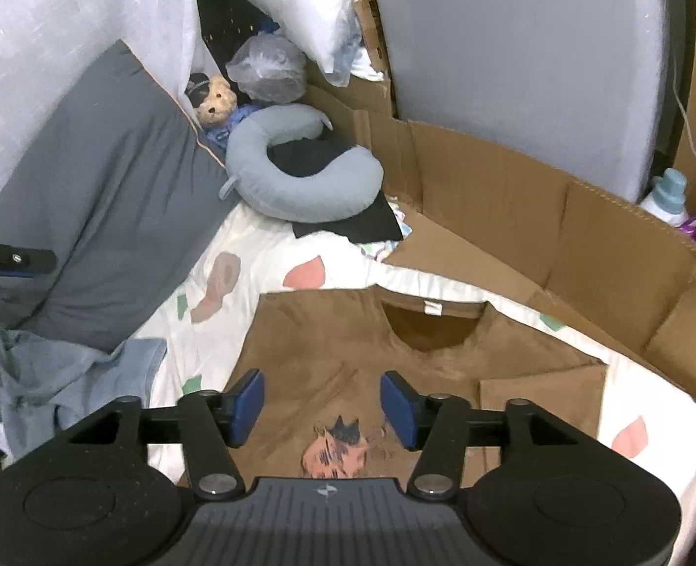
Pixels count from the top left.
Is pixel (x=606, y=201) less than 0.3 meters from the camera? Nope.
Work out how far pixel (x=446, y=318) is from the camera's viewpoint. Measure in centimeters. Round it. 55
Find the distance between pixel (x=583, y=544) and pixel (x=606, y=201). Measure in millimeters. 489
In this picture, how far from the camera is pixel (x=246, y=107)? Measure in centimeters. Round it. 72
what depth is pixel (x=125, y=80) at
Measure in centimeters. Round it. 52
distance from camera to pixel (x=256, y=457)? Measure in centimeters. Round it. 47
